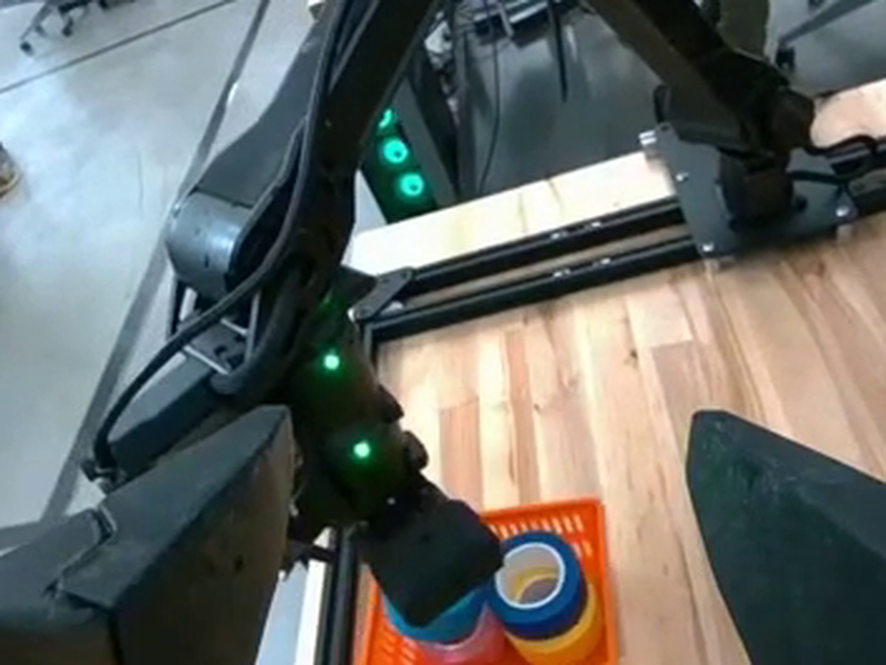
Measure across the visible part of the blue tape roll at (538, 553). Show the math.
True size ≈ 6.4 cm
Opposite edges: (538, 533), (538, 638)
Size in pixels = 638 - 533 = 105 px
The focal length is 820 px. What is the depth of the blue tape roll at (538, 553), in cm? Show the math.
Depth = focal length * true size / size in pixels = 820 * 6.4 / 105 = 50.0 cm
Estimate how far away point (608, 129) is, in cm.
227.5
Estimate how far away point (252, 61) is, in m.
4.08
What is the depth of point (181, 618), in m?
0.07
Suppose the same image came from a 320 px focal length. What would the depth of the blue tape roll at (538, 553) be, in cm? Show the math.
Depth = focal length * true size / size in pixels = 320 * 6.4 / 105 = 19.5 cm
